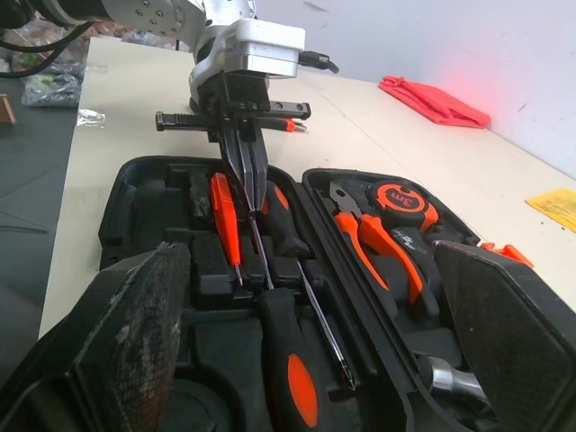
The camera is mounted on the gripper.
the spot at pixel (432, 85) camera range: 930 mm.
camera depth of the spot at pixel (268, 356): 185 mm.
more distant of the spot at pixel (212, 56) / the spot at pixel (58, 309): The spot at pixel (212, 56).
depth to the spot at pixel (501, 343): 70 mm.
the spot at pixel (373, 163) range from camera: 466 mm.
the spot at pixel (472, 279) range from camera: 82 mm.
